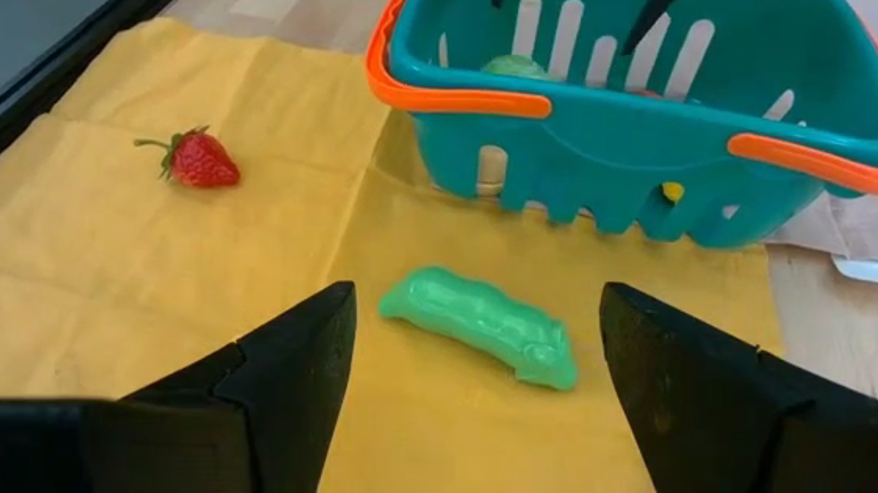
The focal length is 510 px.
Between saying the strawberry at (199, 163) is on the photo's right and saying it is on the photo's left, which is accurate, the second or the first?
The second
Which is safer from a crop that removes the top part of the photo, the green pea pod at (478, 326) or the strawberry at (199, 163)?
The green pea pod
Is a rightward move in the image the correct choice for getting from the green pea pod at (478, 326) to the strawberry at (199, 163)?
No
